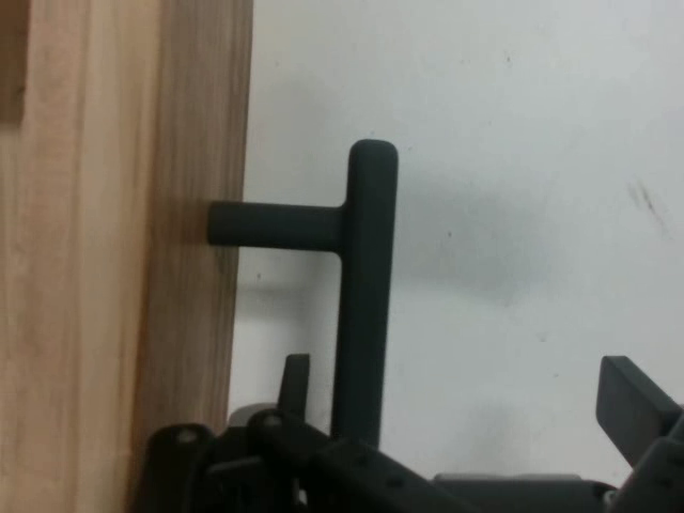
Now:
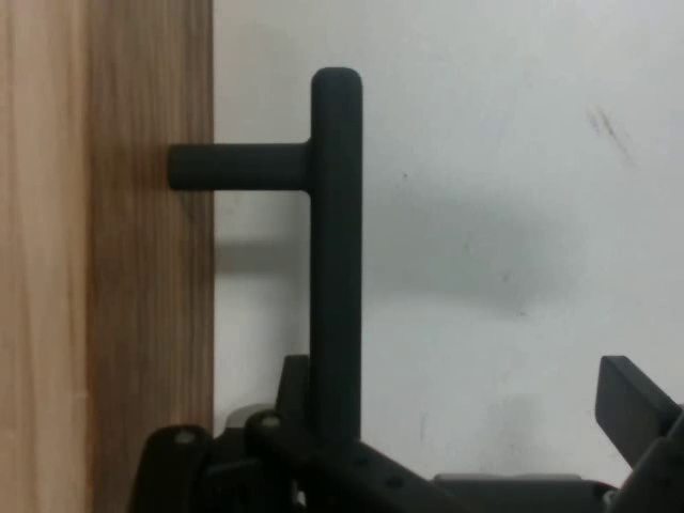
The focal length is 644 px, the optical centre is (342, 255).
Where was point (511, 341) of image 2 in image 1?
[522, 401]
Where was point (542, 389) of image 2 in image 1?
[550, 450]
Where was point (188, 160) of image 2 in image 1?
[230, 217]
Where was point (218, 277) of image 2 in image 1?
[238, 321]
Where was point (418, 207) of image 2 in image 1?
[438, 264]
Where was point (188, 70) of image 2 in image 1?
[229, 123]
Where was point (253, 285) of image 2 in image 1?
[273, 331]
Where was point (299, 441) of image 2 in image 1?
on the gripper
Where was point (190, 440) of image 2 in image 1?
on the gripper
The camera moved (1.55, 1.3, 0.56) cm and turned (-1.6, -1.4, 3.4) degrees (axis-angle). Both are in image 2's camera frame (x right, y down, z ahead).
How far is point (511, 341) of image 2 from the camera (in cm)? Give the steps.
Match in image 1: (522, 401)
Lens distortion: small
Corrected for the turn = (522, 401) rotated by (1.6, 1.4, -3.4) degrees = (546, 372)
Disparity in x = 546 - 511 = 35 px
Pixels from centre = 546 - 342 = 204 px
Depth = (focal length * move right - pixels from centre * move ahead) / disparity = (644 * 1.55 - 204 * 0.56) / 35 = (998.2 - 114.24) / 35 = 883.96 / 35 = 25.3 cm
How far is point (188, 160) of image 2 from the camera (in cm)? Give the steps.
Match in image 1: (230, 217)
Lens distortion: small
Corrected for the turn = (230, 217) rotated by (1.6, 1.4, -3.4) degrees = (243, 205)
Disparity in x = 243 - 188 = 55 px
Pixels from centre = 243 - 342 = -99 px
Depth = (focal length * move right - pixels from centre * move ahead) / disparity = (644 * 1.55 - (-99) * 0.56) / 55 = (998.2 - (-55.44)) / 55 = 1053.64 / 55 = 19.2 cm
